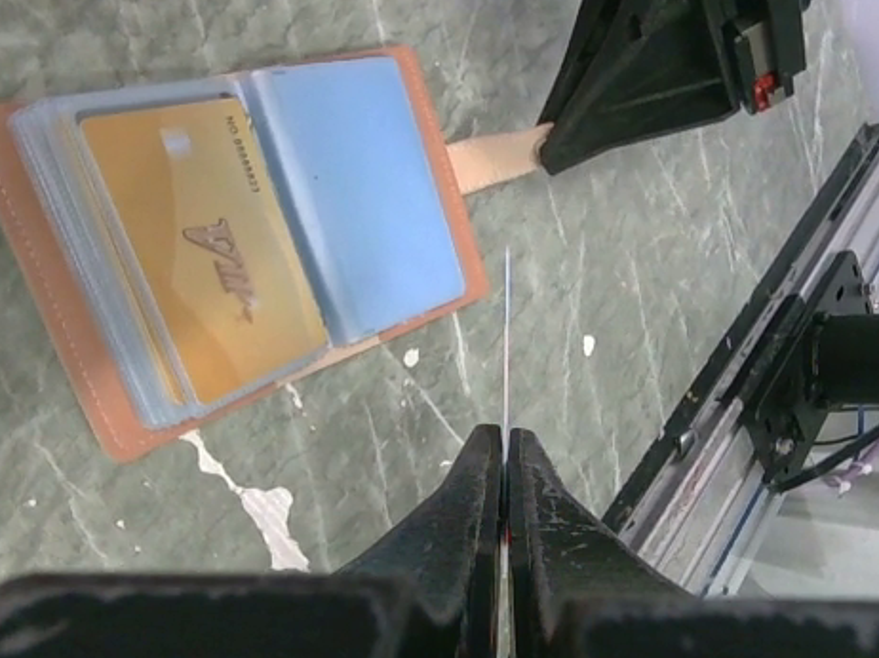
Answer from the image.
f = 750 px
> How long is the gold card at column 183, row 168, measured along its longest visible side? Roughly is fine. Spell it out.
Nine centimetres
> How far back from the lens is the gold card at column 183, row 168? Roughly is fine. Spell it out.
Twenty-two centimetres
